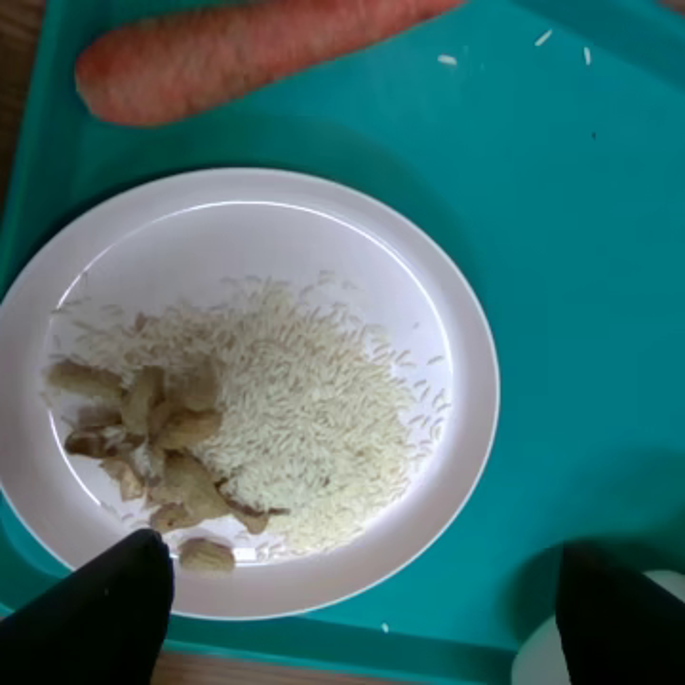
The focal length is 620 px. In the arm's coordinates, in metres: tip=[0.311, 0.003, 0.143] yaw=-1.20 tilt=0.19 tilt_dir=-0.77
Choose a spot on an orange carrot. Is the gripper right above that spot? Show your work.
Orange carrot: pixel (172, 65)
Spot straight below the gripper: (296, 295)
Offset right in the image ~ -0.034 m
Offset up in the image ~ 0.075 m
Image right, in the arm's axes = (cos(yaw), sin(yaw)) = (cos(-1.20), sin(-1.20)) = (0.362, -0.932)
Image up, in the arm's axes = (-sin(yaw), cos(yaw)) = (0.932, 0.362)
Move = offset right * image right + offset up * image up = -0.034 * (0.362, -0.932) + 0.075 * (0.932, 0.362) = (0.058, 0.059) m
Goal = tip + move = (0.311, 0.003) + (0.058, 0.059) = (0.369, 0.062) m
Distance to move = sqrt(0.058**2 + 0.059**2) = 0.083 m
Lined up (within 0.02 m)? 0.083 >= 0.02, so no
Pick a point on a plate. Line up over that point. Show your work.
Plate: pixel (206, 231)
Spot straight below the gripper: (296, 295)
Offset right in the image ~ -0.030 m
Offset up in the image ~ 0.024 m
Image right, in the arm's axes = (cos(yaw), sin(yaw)) = (cos(-1.20), sin(-1.20)) = (0.362, -0.932)
Image up, in the arm's axes = (-sin(yaw), cos(yaw)) = (0.932, 0.362)
Move = offset right * image right + offset up * image up = -0.030 * (0.362, -0.932) + 0.024 * (0.932, 0.362) = (0.012, 0.037) m
Goal = tip + move = (0.311, 0.003) + (0.012, 0.037) = (0.323, 0.040) m
Distance to move = sqrt(0.012**2 + 0.037**2) = 0.039 m
Lined up already (within 0.02 m)? 0.039 >= 0.02, so no
